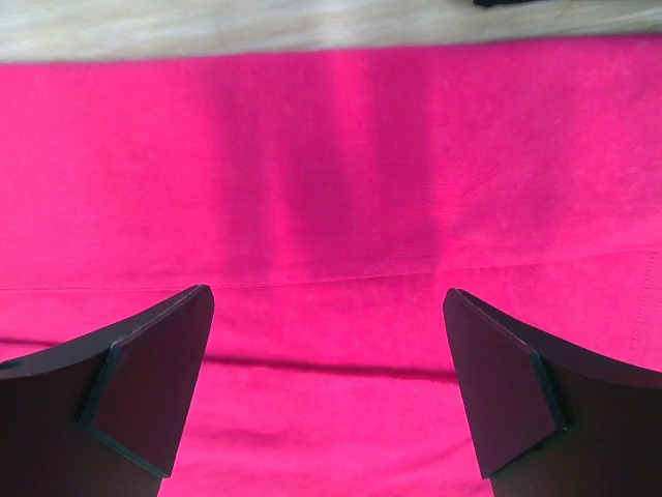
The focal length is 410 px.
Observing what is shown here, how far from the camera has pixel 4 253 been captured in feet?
0.70

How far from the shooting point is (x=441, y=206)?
0.18 m

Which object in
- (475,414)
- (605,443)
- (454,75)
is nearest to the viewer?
(605,443)

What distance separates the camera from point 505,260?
0.19 meters

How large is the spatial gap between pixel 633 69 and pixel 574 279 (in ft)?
0.30

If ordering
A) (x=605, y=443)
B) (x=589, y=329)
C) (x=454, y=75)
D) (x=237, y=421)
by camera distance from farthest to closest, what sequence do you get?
(x=237, y=421), (x=589, y=329), (x=454, y=75), (x=605, y=443)

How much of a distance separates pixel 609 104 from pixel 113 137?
22.1 centimetres

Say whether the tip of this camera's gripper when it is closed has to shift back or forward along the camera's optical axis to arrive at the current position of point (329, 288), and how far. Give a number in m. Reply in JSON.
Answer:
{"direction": "forward", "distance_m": 0.052}

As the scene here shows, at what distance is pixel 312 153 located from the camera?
0.603 ft

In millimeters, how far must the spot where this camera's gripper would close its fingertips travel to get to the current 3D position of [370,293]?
56

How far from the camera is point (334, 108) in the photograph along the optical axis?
178 millimetres

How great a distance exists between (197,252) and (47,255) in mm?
83

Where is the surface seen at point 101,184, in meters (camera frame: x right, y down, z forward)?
(-0.113, -0.031, 0.198)

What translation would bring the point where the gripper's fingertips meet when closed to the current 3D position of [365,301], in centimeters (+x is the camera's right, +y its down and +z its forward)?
(1.9, 0.9, 5.3)

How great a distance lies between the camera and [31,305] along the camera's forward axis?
0.725ft

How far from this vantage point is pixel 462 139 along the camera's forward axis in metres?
0.17

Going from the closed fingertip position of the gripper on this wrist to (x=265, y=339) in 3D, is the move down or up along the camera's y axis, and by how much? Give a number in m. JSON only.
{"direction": "down", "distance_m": 0.030}

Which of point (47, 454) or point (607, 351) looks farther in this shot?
point (607, 351)

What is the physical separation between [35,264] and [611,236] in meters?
0.29

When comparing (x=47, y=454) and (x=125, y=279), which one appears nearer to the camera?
(x=47, y=454)

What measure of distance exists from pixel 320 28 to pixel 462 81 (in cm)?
6.4

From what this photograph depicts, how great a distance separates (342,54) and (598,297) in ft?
0.53

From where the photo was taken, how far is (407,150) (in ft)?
0.59

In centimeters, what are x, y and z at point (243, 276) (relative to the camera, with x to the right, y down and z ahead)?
(-4.5, 1.5, 20.4)

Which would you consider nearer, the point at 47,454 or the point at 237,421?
the point at 47,454

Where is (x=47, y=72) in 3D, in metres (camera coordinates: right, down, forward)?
(-0.134, -0.082, 0.188)

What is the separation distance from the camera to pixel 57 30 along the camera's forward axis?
0.18 m
